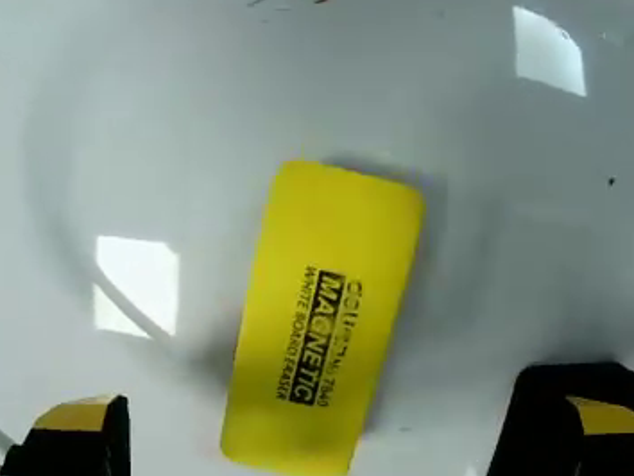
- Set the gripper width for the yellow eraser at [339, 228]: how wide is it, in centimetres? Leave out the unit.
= 4.7
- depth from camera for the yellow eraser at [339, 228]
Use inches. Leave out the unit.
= 4.6
